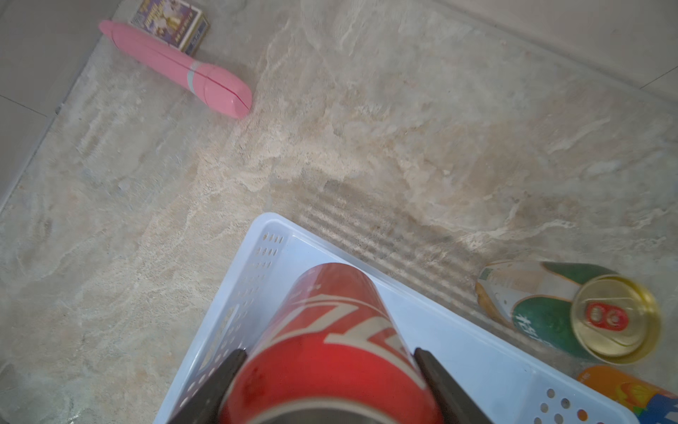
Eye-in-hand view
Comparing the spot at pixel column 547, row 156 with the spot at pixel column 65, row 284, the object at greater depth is the spot at pixel column 65, row 284.
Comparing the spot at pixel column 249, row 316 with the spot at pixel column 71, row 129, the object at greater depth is the spot at pixel column 71, row 129.
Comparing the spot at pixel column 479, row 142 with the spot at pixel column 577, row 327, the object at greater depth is the spot at pixel column 479, row 142.
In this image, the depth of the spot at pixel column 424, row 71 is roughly 11.8 inches.
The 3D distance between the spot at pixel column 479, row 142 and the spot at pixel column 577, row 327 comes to 7.9 inches.
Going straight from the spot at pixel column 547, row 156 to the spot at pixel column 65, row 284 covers 24.8 inches.
